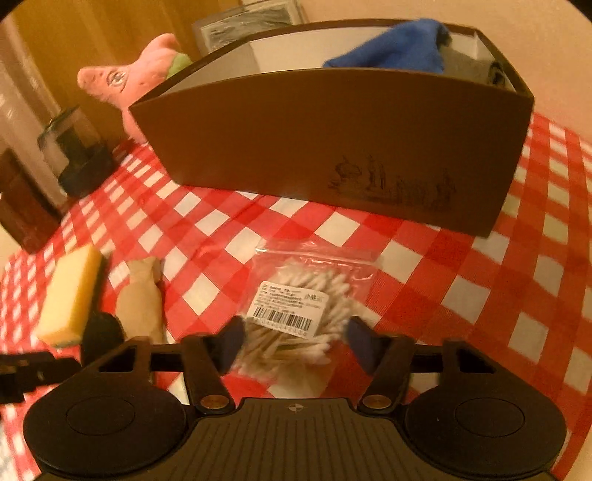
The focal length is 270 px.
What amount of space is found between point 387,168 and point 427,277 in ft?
0.252

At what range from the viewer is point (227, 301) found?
0.647ft

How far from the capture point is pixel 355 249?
0.646ft

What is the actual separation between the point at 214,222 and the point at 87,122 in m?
0.362

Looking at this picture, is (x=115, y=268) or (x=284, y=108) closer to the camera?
(x=284, y=108)

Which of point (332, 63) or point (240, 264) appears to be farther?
point (332, 63)

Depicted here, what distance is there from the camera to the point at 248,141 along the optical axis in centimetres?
20.2

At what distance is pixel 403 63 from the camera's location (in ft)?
0.729

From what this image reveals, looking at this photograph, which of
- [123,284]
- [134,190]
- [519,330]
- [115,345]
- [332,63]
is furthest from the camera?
[134,190]

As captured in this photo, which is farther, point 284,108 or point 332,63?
point 332,63

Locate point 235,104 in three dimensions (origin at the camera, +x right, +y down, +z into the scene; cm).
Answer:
(-4.3, -10.8, 17.2)

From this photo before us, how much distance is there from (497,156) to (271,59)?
0.375m

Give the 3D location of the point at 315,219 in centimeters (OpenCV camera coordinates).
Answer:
(1.6, -3.0, 22.2)

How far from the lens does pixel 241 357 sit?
164 mm

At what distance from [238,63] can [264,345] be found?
1.271ft

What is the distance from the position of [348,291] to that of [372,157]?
0.293 feet

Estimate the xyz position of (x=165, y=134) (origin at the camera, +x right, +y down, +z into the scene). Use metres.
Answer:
(-0.127, -0.120, 0.231)

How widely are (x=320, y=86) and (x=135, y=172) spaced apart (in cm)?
36.0

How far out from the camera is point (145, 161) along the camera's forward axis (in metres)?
0.384

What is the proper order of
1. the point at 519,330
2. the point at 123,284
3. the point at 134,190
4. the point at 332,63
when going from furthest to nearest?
the point at 134,190 > the point at 332,63 > the point at 123,284 > the point at 519,330

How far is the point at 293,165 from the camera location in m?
0.205

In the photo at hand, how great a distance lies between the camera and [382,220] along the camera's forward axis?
0.205 m

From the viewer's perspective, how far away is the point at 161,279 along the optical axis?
22.9 cm
